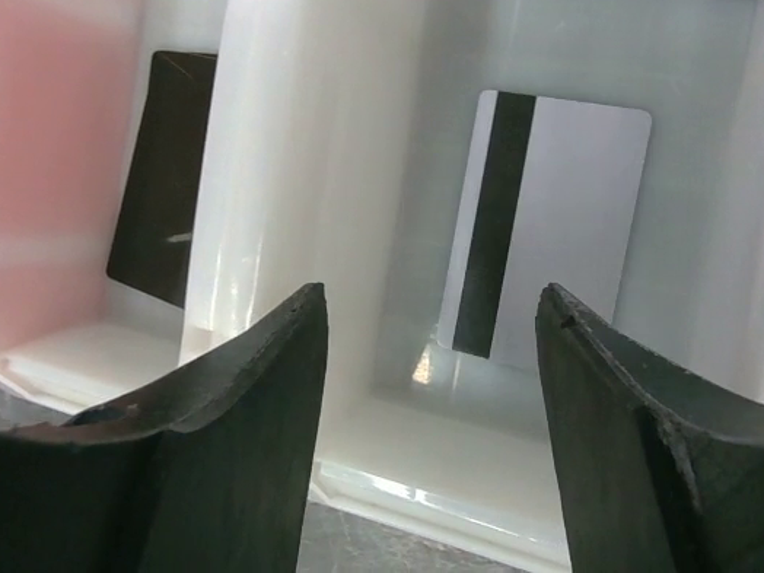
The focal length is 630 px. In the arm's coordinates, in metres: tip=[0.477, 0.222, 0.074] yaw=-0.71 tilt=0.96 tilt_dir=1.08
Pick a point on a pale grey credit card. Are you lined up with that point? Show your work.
Pale grey credit card: pixel (559, 150)
Where the gripper would land if it went straight down: (487, 282)
Gap right in the image ~ 0.023 m
Gap up in the image ~ 0.042 m
Image right, in the arm's axes = (cos(yaw), sin(yaw)) = (cos(-0.71), sin(-0.71)) = (0.758, -0.652)
Image up, in the arm's axes = (-sin(yaw), cos(yaw)) = (0.652, 0.758)
Move = gap right * image right + gap up * image up = 0.023 * (0.758, -0.652) + 0.042 * (0.652, 0.758) = (0.045, 0.017) m
Goal = tip + move = (0.477, 0.222) + (0.045, 0.017) = (0.522, 0.239) m
Length of the move = sqrt(0.045**2 + 0.017**2) = 0.048 m
Lined up (within 0.02 m)? 0.048 >= 0.02, so no
